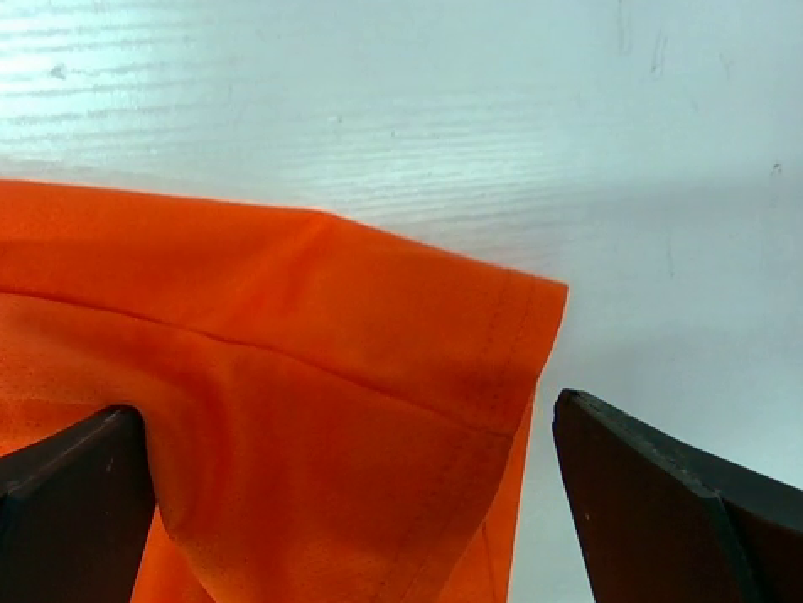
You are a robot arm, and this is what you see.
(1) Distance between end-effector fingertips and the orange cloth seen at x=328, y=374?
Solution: 17 mm
